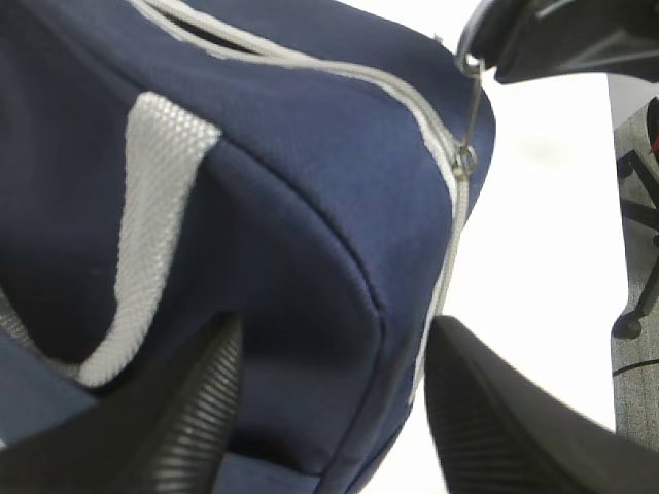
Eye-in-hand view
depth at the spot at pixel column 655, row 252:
62.8 in
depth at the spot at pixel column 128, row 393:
3.1 in
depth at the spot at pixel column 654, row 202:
63.0 in
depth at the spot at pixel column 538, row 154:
20.4 in
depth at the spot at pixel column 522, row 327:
15.9 in
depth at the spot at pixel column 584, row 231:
19.0 in
